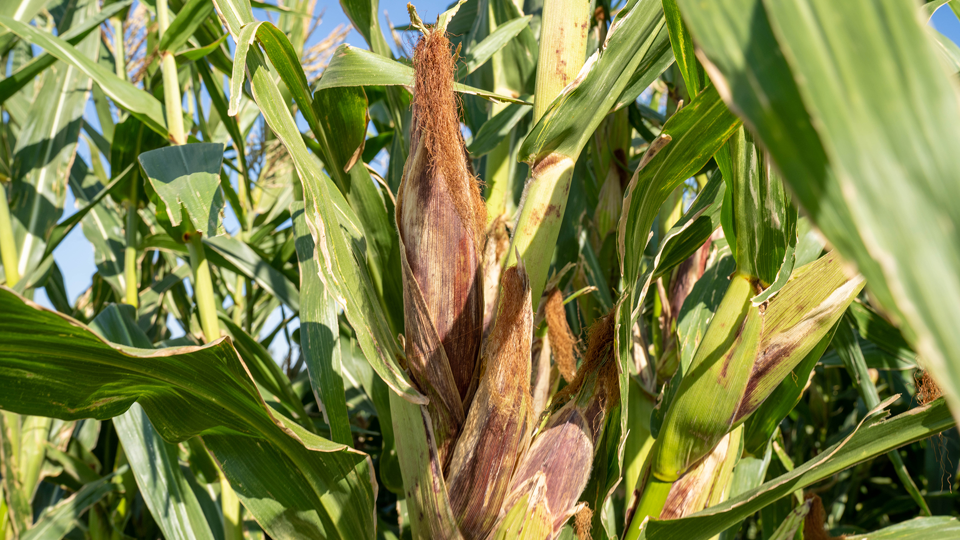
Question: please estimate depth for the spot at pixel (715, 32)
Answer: 195 mm.

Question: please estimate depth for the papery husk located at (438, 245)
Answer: 412 mm.

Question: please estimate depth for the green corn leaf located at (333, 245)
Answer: 400 mm.

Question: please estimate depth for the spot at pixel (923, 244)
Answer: 171 mm.

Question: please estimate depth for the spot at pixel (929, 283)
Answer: 168 mm.

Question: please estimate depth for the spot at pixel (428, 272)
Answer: 412 mm.

